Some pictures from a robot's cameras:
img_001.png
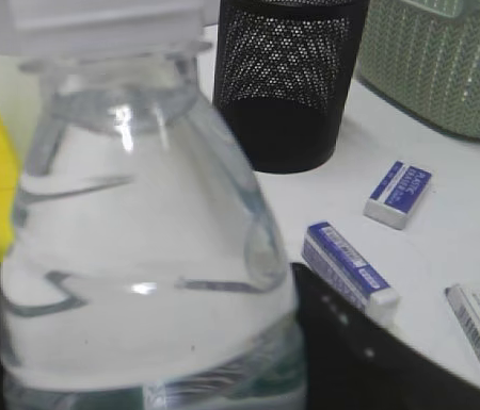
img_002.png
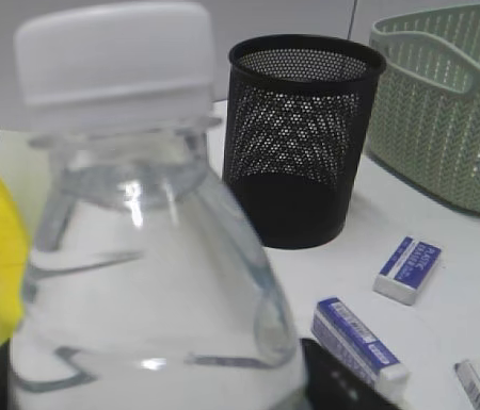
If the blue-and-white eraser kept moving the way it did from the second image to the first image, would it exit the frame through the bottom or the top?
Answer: The top
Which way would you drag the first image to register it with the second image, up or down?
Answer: Down
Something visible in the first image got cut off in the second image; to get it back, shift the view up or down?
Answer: Down
